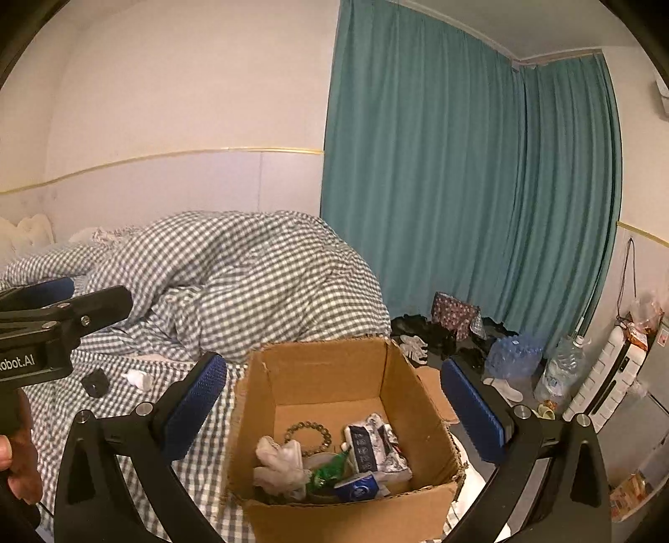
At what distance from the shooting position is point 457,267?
72.06 inches

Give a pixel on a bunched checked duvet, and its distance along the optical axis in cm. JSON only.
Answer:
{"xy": [250, 275], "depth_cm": 56.5}

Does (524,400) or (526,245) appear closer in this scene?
(524,400)

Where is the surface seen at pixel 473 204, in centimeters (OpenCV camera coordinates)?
(100.8, -54.8, 163.3)

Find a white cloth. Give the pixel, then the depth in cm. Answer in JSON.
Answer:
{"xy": [277, 459], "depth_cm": 27.2}

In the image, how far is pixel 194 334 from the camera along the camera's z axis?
0.50 meters

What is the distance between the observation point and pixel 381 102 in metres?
1.26

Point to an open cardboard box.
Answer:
[346, 518]

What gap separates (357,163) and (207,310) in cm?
121.2

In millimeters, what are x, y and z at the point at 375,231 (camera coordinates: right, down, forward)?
(252, -297, 1555)

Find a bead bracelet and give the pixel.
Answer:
(308, 435)

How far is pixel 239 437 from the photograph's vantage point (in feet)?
0.80

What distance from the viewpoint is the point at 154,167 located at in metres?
1.07

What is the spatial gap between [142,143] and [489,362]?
8.232 ft

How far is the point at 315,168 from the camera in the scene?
4.239ft

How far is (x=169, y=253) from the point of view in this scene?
494 mm

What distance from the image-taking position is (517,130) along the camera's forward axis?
4.738ft

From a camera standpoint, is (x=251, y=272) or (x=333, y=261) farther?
(x=333, y=261)

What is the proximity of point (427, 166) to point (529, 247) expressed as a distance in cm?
107.4

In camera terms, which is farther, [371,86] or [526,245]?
[526,245]

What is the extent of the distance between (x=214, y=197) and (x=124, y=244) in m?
0.85
